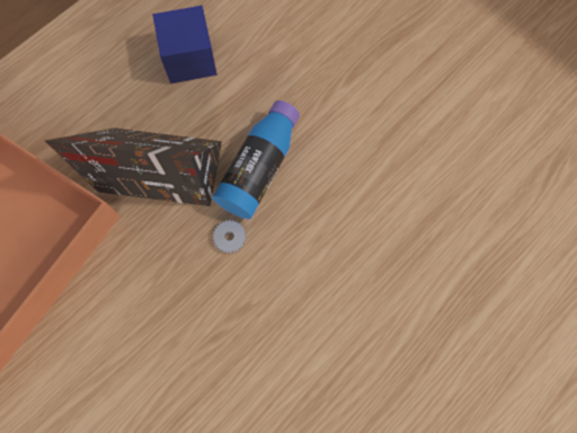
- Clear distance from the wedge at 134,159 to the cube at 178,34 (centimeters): 6
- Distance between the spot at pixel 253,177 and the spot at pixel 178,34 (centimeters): 17
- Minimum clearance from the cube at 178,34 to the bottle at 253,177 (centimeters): 8
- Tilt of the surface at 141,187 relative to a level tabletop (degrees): 90
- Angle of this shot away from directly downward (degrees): 16
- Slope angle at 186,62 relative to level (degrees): 90
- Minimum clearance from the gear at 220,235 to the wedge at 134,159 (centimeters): 2
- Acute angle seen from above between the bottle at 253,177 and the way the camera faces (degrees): 22
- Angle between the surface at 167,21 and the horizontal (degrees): 0
